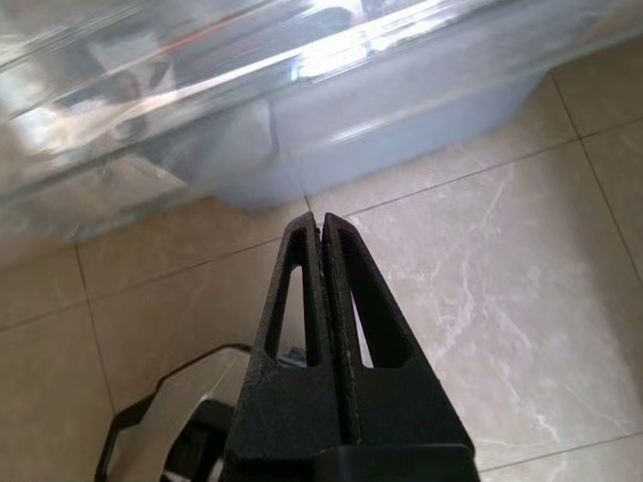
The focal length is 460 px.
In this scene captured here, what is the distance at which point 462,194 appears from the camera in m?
1.05

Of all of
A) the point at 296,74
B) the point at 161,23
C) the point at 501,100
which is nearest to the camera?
the point at 161,23

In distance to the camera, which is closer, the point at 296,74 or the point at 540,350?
the point at 296,74

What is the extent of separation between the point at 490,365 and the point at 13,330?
118.8 cm

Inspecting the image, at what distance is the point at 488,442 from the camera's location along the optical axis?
0.99m

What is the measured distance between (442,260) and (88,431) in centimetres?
96.4

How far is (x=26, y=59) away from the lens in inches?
13.50

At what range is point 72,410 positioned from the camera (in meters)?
1.13

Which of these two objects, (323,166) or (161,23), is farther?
(323,166)

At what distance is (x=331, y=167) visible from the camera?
89.4cm

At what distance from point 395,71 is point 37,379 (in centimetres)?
116.5

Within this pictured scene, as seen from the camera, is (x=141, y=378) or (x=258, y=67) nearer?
(x=258, y=67)

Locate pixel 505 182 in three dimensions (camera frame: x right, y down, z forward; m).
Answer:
(0.397, -0.129, 1.042)

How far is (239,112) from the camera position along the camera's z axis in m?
0.55

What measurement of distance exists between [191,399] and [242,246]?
1.359 ft

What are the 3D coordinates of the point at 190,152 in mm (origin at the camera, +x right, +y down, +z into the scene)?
(-178, -119, 612)

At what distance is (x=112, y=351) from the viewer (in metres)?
1.12

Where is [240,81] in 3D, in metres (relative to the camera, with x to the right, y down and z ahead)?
(-0.086, -0.169, 0.482)

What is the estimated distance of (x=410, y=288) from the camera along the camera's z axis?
1.04 meters

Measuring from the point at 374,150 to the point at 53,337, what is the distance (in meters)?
0.94

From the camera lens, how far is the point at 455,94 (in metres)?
0.74

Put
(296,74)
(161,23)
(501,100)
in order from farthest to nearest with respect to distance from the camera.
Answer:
1. (501,100)
2. (296,74)
3. (161,23)

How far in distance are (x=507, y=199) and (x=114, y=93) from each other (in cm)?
85.8
